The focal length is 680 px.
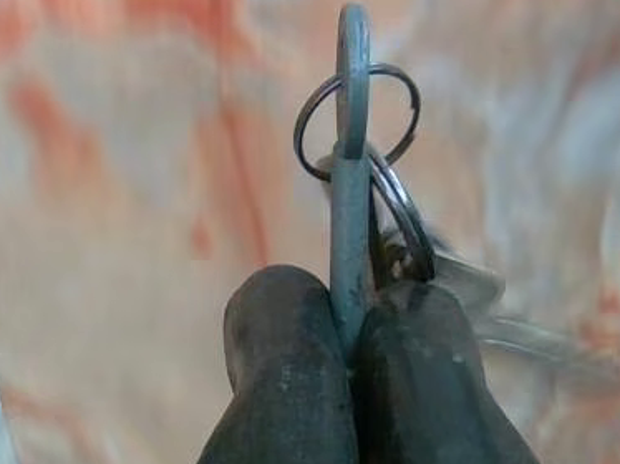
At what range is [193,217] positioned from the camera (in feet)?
0.891

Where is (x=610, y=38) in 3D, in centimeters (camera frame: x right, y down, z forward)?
(10.2, -6.5, 23.4)

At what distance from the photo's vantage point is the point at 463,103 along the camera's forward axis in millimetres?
246

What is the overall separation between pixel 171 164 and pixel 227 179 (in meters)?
0.022

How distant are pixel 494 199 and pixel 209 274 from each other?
0.120 metres

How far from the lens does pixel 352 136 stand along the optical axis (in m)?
0.094

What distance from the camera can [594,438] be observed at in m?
0.338

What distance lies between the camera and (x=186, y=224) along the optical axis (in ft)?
0.897

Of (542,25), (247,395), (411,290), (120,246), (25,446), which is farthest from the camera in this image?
(25,446)

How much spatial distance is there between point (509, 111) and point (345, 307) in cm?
17.9

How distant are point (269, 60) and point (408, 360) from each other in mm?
183

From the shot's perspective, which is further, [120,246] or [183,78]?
[120,246]

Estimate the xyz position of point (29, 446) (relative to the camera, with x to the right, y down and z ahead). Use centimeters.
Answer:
(-14.8, 11.3, 34.2)

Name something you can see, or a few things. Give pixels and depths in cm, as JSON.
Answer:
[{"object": "keys", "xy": [358, 171], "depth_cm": 9.4}]

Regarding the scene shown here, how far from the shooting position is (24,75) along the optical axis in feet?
0.794

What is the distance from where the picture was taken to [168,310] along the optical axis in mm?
296

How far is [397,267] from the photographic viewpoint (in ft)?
0.323

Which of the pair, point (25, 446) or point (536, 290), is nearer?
point (536, 290)
